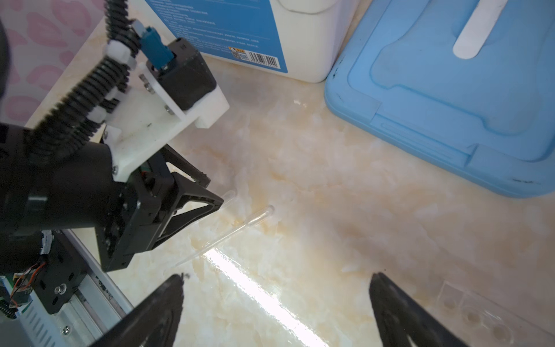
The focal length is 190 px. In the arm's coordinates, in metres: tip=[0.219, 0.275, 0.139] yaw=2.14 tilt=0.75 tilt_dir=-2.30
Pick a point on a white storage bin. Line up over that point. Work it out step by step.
White storage bin: at (284, 38)
Going straight down, the gripper lands at: (302, 252)
Error right in the picture ≈ -0.003 m
Error up in the picture ≈ 0.201 m
Picture right, in the arm's axes = (cos(yaw), sin(yaw)) = (cos(2.14), sin(2.14)) = (-0.539, 0.842)
Picture up, in the arm's axes = (-sin(yaw), cos(yaw)) = (-0.842, -0.539)
Move = error right · picture right + error up · picture up = -0.003 · (-0.539, 0.842) + 0.201 · (-0.842, -0.539) = (-0.168, -0.111) m
Target = tip + move = (0.219, 0.275) + (-0.168, -0.111) = (0.051, 0.164) m
Length of the move = √((-0.168)² + (-0.111)²) = 0.201 m
Lined up before moving (within 0.02 m)? 0.201 ≥ 0.02, so no
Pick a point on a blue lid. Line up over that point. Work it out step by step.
Blue lid: at (467, 113)
Going straight down, the gripper lands at: (302, 252)
Error right in the picture ≈ 0.175 m
Error up in the picture ≈ 0.131 m
Picture right, in the arm's axes = (cos(yaw), sin(yaw)) = (cos(2.14), sin(2.14)) = (-0.539, 0.842)
Picture up, in the arm's axes = (-sin(yaw), cos(yaw)) = (-0.842, -0.539)
Move = error right · picture right + error up · picture up = 0.175 · (-0.539, 0.842) + 0.131 · (-0.842, -0.539) = (-0.205, 0.077) m
Target = tip + move = (0.219, 0.275) + (-0.205, 0.077) = (0.014, 0.352) m
Length of the move = √((-0.205)² + 0.077²) = 0.219 m
Lined up before moving (within 0.02 m)? 0.219 ≥ 0.02, so no
